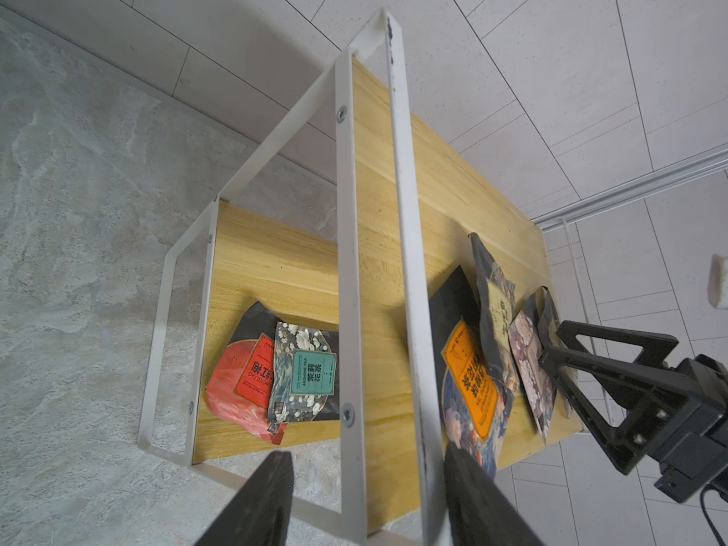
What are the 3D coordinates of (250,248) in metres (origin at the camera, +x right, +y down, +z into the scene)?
(-0.101, -0.019, 0.275)

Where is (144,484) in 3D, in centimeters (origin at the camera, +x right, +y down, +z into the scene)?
(-22.3, 20.2, 30.5)

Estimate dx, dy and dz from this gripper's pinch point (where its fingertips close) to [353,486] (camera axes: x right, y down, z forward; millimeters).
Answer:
(-5, 11, 4)

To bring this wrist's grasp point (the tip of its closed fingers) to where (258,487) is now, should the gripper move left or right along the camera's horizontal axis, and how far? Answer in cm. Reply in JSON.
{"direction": "left", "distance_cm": 2.8}

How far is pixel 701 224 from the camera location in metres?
0.59

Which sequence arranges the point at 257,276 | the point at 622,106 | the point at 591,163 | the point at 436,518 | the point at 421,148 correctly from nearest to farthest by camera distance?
the point at 436,518, the point at 421,148, the point at 257,276, the point at 622,106, the point at 591,163

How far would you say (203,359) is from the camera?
227mm

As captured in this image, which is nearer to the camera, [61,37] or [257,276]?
[257,276]

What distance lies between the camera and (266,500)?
70 mm

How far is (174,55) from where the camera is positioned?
406 millimetres

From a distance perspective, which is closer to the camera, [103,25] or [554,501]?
[103,25]

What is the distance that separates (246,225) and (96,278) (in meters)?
0.19

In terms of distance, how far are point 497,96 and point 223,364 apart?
1.670 ft

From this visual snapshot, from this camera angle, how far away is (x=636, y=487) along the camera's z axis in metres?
0.57

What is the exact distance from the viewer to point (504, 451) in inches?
6.33

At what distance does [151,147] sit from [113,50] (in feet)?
0.37

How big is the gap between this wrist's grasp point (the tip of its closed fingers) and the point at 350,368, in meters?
0.03

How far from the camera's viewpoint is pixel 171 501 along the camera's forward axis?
1.032 ft

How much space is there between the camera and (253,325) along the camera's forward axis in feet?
0.82

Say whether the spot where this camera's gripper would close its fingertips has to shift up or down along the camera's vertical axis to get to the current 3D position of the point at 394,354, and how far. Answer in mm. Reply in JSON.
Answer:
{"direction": "up", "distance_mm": 25}

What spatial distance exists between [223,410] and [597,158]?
718 millimetres

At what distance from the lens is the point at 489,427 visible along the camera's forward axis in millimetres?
138

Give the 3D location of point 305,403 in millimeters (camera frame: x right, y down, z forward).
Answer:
(-51, 107, 263)

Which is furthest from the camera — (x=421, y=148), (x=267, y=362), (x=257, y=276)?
(x=257, y=276)

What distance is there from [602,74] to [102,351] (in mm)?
705

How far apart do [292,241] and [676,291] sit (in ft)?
2.49

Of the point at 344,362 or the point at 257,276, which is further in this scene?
the point at 257,276
